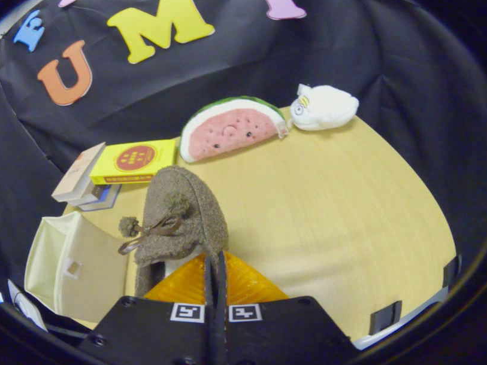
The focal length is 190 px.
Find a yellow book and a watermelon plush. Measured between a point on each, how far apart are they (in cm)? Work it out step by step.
Yellow book: pixel (134, 160), depth: about 54.9 cm
Watermelon plush: pixel (233, 128), depth: about 50.0 cm
Gap in the image plane: about 31.4 cm
Depth gap = 54.9 - 50.0 = 4.9 cm
Total distance = sqrt(gap in the image plane^2 + depth gap^2) = sqrt(31.4^2 + 4.9^2) = 31.8 cm
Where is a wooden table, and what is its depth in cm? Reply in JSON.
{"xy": [326, 219], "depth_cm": 31.9}
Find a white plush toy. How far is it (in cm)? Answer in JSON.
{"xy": [323, 106], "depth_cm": 45.2}
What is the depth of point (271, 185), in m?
0.43
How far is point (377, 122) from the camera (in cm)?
76.7
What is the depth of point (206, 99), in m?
0.74
